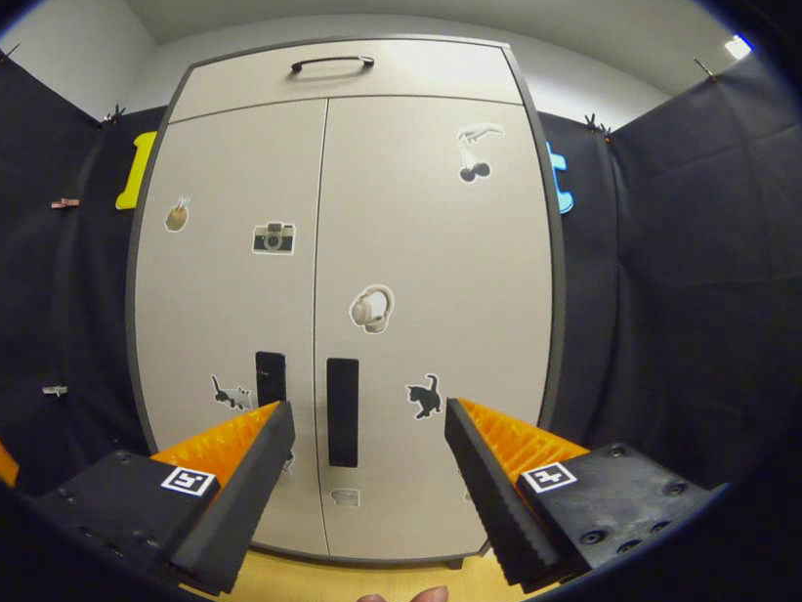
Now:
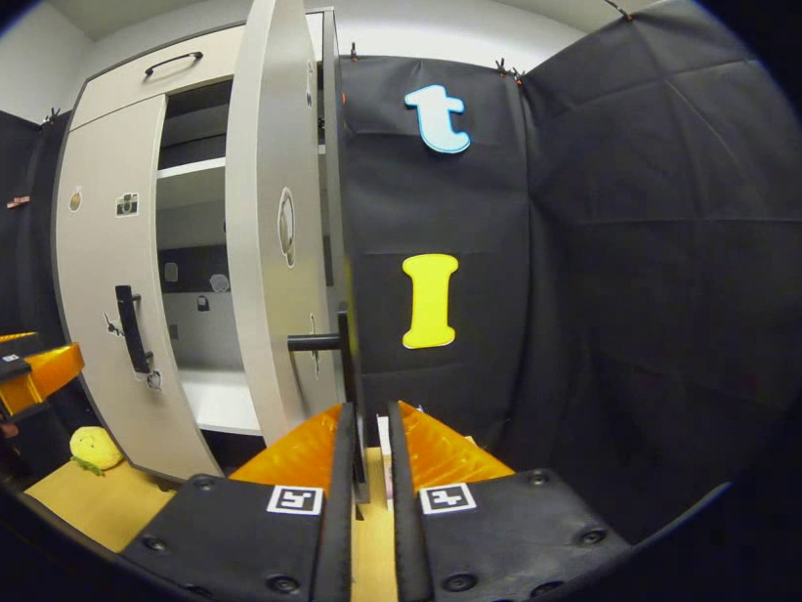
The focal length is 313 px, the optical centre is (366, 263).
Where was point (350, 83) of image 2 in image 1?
hidden
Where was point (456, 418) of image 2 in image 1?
hidden
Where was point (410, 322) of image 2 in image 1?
hidden
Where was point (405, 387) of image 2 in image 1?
hidden
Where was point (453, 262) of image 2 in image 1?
hidden
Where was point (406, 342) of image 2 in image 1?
hidden
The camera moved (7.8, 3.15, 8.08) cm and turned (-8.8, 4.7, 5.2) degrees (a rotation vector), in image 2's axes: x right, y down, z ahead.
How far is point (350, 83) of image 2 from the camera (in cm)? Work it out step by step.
Same point in image 1: hidden, so can't triangulate
Depth ≈ 29.9 cm
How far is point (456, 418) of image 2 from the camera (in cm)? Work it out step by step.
Same point in image 1: hidden, so can't triangulate
Depth ≈ 33.1 cm
